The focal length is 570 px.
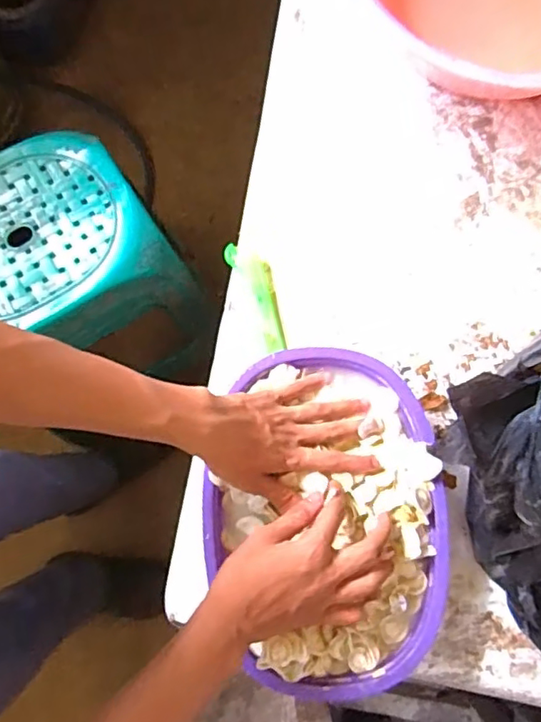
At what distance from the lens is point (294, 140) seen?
2.376 ft

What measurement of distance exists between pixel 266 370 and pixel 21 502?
1.457 feet

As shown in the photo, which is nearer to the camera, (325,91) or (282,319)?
(282,319)

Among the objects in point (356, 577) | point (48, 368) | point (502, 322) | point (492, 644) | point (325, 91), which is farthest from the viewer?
point (325, 91)

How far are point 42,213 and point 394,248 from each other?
458 mm

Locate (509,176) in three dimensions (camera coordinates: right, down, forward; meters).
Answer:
(0.290, -0.224, 0.684)

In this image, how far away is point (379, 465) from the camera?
0.534 metres

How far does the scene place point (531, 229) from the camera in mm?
667

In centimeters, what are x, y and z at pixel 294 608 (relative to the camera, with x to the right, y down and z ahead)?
(1.9, 19.3, 44.8)

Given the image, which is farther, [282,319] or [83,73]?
[83,73]

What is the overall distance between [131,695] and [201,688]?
0.048m

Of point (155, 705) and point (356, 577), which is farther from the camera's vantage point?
point (356, 577)

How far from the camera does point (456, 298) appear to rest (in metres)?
0.647

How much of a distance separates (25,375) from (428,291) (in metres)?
0.449

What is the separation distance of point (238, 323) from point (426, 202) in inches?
10.61

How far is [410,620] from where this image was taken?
0.519 metres

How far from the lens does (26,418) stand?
0.384 m

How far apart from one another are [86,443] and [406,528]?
0.796 m

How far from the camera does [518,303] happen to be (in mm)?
648

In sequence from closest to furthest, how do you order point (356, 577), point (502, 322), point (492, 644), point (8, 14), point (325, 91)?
point (356, 577) → point (492, 644) → point (502, 322) → point (325, 91) → point (8, 14)

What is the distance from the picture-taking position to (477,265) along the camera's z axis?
2.153 ft

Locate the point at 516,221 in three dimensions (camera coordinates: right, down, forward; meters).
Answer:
(0.292, -0.165, 0.669)

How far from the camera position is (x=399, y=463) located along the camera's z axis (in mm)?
540
